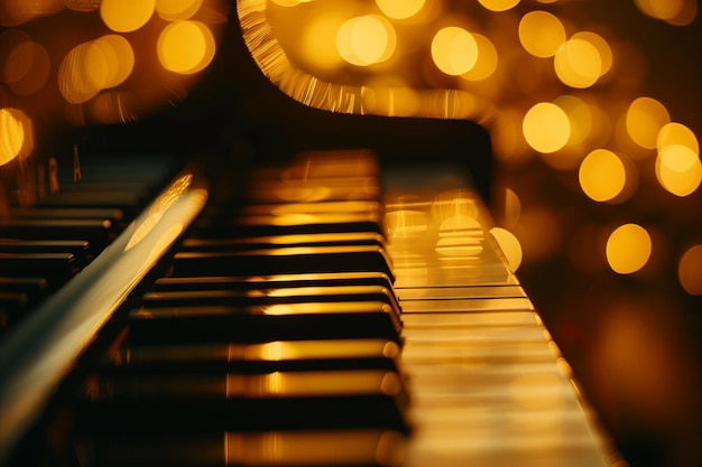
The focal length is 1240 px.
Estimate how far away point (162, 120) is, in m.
0.466
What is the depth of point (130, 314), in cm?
37.6
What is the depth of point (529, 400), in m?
0.354
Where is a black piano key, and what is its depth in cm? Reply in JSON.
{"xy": [245, 402], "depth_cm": 35.3}
